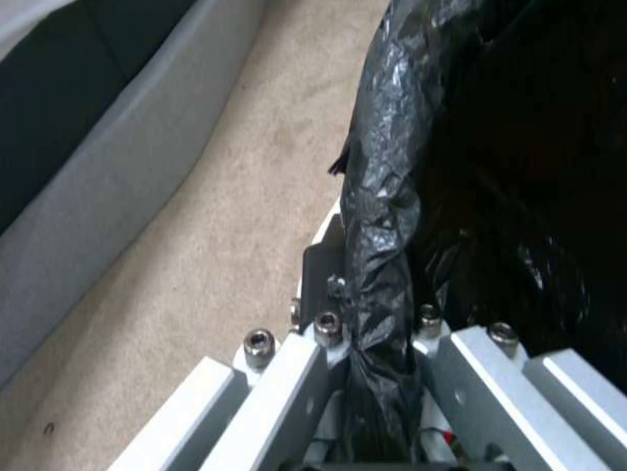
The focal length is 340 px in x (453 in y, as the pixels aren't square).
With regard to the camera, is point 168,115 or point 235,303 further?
point 168,115

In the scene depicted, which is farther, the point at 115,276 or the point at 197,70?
the point at 197,70

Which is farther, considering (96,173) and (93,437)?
(96,173)

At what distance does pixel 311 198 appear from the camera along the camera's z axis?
2.008 feet

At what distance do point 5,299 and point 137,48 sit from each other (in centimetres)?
38.4

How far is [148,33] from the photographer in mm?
625

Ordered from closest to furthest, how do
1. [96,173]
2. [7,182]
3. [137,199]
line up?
[7,182]
[96,173]
[137,199]

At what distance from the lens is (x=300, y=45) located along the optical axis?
912mm

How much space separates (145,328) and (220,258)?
15.1 centimetres

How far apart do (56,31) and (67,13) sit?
0.026 meters

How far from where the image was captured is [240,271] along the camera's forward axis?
563 mm

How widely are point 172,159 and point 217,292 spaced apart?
0.269m

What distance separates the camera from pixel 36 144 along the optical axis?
0.476 metres

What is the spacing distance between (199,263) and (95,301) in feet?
0.682

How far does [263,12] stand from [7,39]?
29.26 inches

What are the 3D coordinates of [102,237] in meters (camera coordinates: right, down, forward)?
(-0.393, 0.003, 0.608)

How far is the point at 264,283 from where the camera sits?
54.0cm

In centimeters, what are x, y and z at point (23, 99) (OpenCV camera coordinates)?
(-40.3, -14.1, 45.0)

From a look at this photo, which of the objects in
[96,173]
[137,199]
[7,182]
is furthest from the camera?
[137,199]

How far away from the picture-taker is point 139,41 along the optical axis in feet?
2.005

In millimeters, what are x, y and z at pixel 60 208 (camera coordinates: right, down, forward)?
(-414, -33, 531)

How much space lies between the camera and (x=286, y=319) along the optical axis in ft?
1.620

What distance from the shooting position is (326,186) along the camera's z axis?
0.617 metres
